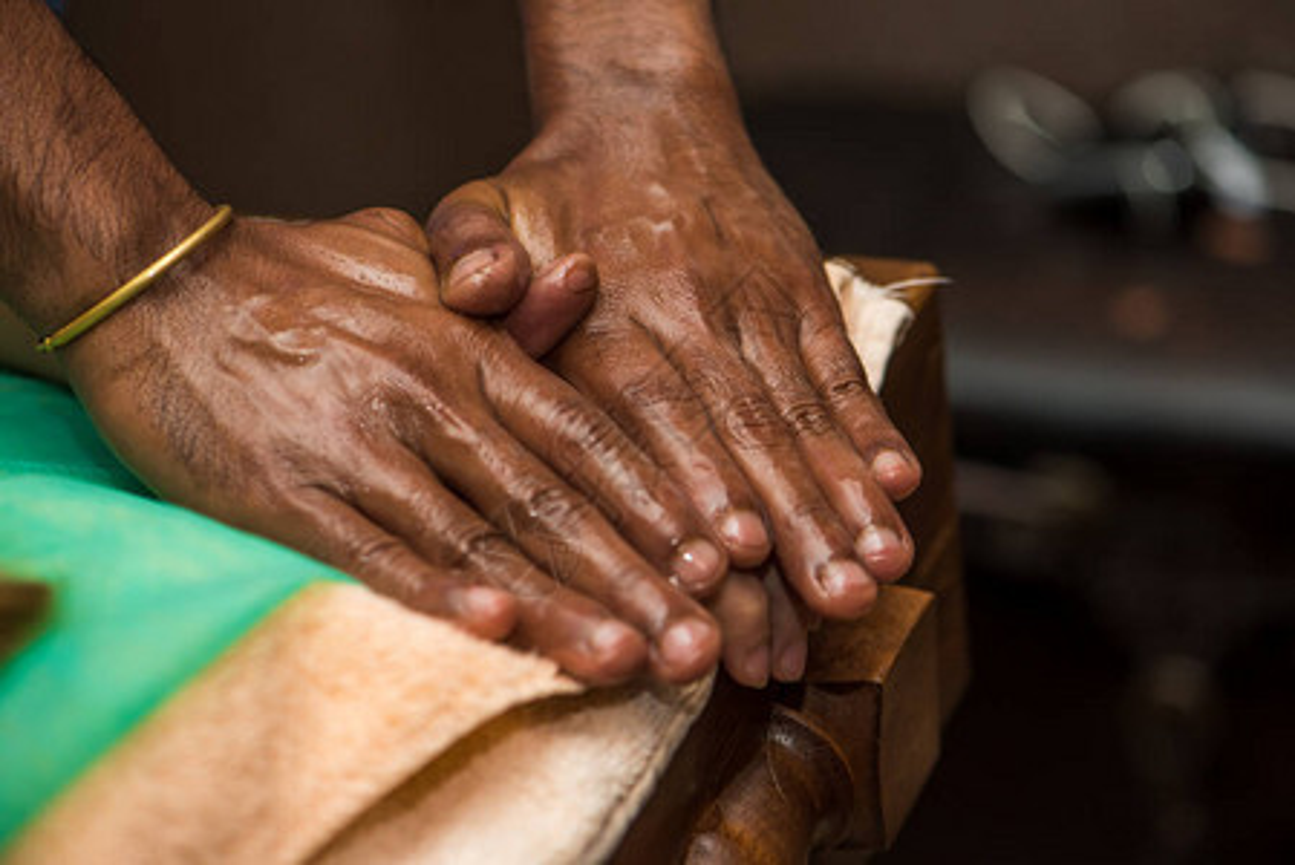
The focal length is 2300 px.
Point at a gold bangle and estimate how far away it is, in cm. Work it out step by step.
Position in the image: (134, 284)
Endpoints: (38, 350), (232, 211)
Size in pixels = √((232 - 38)² + (350 - 211)²) = 239 px
Physical size ≈ 6.3 cm
Depth = focal length · physical size / size in pixels = 2300 · 6.3 / 239 = 60.6 cm
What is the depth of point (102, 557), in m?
0.530
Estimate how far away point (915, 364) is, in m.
0.723
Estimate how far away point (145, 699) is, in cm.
48.9
